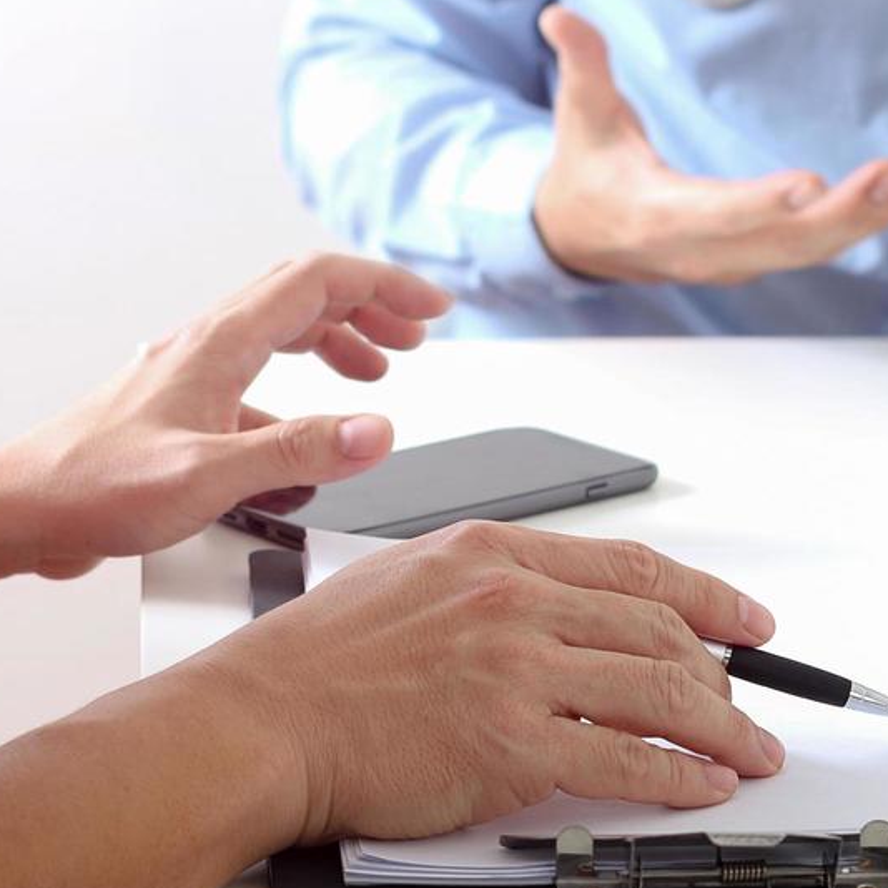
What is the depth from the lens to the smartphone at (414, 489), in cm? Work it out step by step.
Opposite edges: (226, 525), (643, 459)
Real span across the view ≈ 20.3 cm
Span in pixels = √((643 - 226)² + (525 - 459)²) = 422 px
Focal length ≈ 2140 px
Distance from the camera = focal length · real span / span in pixels = 2140 · 20.3 / 422 = 102.9 cm
